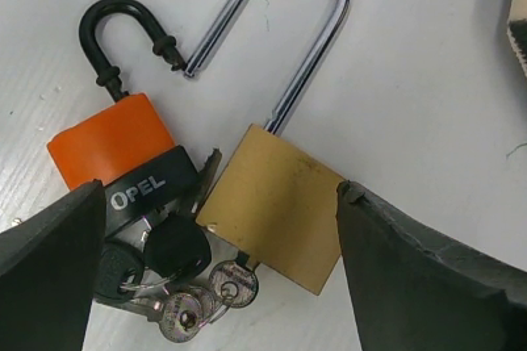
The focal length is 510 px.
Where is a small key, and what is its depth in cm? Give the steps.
Pixel: (120, 263)
Opposite edges: (109, 304), (128, 245)
Span in the image = √((128 - 109)² + (304 - 245)²) = 62 px
Actual span ≈ 2.3 cm
Depth = focal length × actual span / span in the image = 510 × 2.3 / 62 = 18.9 cm
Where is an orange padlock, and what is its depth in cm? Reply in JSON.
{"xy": [124, 147], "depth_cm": 18.5}
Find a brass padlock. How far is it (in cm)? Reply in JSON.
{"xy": [270, 207], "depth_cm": 19.5}
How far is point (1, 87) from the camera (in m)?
0.20
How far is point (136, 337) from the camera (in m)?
0.20
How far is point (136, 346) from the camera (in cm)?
19.9
